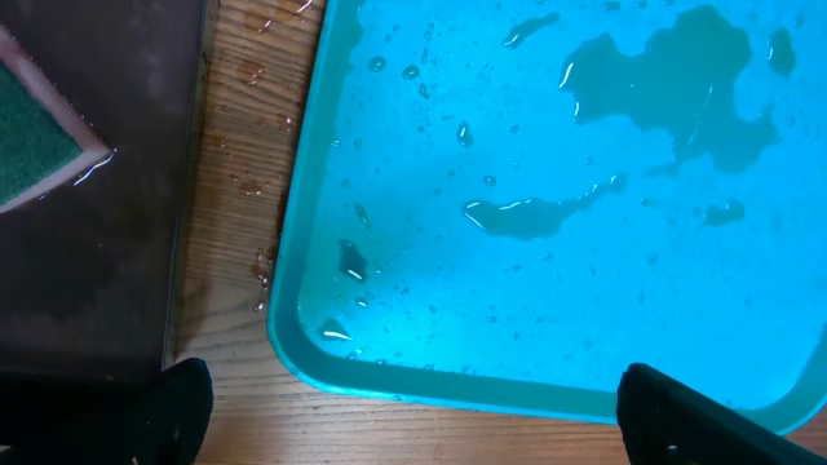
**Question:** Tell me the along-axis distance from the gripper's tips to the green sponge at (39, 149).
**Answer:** 3.7 in

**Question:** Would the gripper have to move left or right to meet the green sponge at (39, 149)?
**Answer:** left

